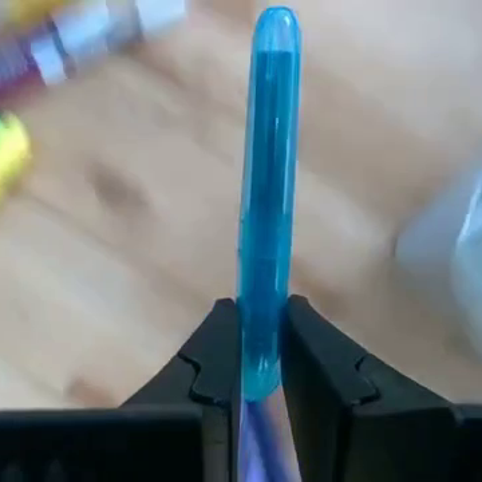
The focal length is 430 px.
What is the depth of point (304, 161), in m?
0.248
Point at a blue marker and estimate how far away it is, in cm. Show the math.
Location: (273, 85)
Endpoints: (241, 202), (292, 205)
Size in the image = sqrt((292 - 241)**2 + (205 - 202)**2) = 51 px
Real size ~ 1.1 cm
Depth = focal length * real size / size in the image = 430 * 1.1 / 51 = 9.3 cm
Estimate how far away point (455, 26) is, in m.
0.252
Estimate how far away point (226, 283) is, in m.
0.245
